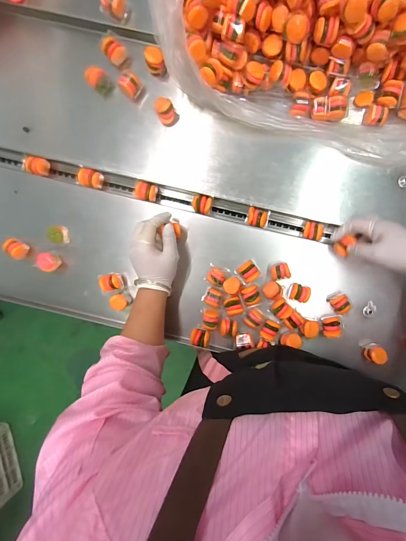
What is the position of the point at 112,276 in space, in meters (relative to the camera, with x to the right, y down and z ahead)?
(-0.152, 0.015, 0.535)

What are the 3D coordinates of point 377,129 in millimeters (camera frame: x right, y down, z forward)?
(294, -233, 465)

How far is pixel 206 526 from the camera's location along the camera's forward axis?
0.197 meters

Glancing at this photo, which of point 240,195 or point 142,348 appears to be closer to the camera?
point 142,348

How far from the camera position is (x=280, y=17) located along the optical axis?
0.428 meters

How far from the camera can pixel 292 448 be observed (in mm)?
239

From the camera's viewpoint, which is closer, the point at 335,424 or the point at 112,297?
the point at 335,424

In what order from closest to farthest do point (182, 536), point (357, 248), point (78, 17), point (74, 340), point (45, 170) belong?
point (182, 536), point (357, 248), point (45, 170), point (78, 17), point (74, 340)

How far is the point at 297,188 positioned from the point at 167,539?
0.488m

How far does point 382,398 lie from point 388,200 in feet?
1.192

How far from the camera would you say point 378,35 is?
0.404 m

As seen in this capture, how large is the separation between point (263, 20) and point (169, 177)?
26.4 cm

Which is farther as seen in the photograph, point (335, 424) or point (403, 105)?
point (403, 105)

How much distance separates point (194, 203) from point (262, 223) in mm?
125

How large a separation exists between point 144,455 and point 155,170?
0.453 meters

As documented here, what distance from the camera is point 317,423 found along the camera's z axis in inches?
9.80

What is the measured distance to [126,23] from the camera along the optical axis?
0.529 metres

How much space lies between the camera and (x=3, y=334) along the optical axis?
155.4 cm

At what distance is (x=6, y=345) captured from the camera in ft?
5.207

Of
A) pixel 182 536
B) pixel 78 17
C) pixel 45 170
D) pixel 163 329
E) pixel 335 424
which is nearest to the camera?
pixel 182 536

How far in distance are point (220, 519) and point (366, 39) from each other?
0.593 metres

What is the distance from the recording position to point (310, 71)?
46.3cm

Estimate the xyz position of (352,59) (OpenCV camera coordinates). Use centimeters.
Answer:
(23.8, -32.7, 45.2)
